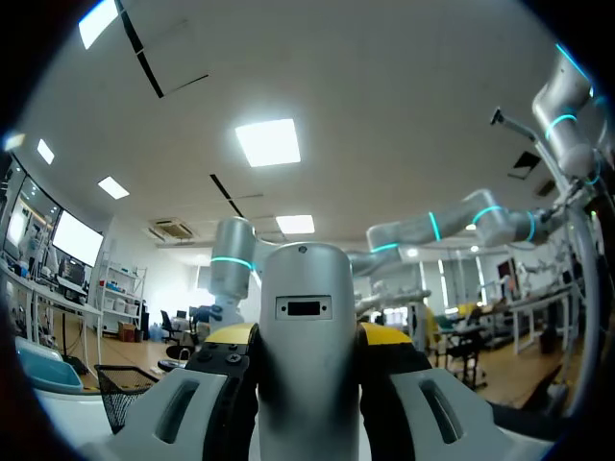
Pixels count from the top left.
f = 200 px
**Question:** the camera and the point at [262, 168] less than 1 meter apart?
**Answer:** No.

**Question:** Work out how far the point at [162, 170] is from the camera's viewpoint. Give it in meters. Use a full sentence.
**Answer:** The estimated depth of the point at [162, 170] from the camera is 2.070 meters.

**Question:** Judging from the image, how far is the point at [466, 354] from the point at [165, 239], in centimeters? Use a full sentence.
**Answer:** The real-world distance between the point at [466, 354] and the point at [165, 239] is approximately 594.9 centimeters.

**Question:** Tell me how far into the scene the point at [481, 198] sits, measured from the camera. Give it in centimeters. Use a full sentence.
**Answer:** The z-distance from the camera to the point at [481, 198] is 47.0 centimeters.

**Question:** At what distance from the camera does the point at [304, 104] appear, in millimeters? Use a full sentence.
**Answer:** Seen from the camera, the point at [304, 104] lies at a depth of 1558 millimeters.

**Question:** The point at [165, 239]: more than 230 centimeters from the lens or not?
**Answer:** Yes.

